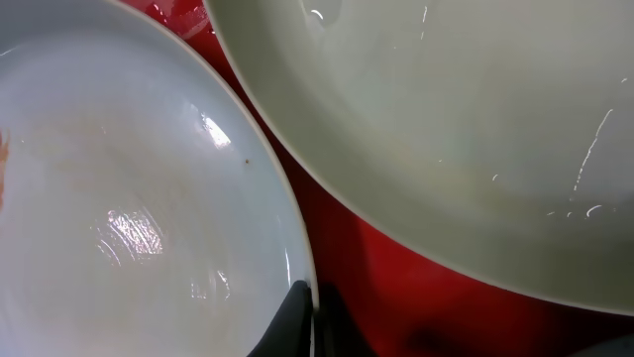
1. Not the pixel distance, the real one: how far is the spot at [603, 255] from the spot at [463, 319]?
roughly 0.038 m
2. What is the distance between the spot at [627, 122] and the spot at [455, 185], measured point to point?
roughly 0.041 m
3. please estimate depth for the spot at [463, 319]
roughly 0.092 m
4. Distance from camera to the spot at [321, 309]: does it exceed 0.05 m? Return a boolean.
true
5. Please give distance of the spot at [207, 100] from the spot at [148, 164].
roughly 0.031 m
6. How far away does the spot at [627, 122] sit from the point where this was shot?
roughly 0.075 m
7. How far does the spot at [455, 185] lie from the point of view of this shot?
roughly 0.084 m
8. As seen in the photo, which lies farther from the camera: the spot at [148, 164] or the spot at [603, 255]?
the spot at [148, 164]
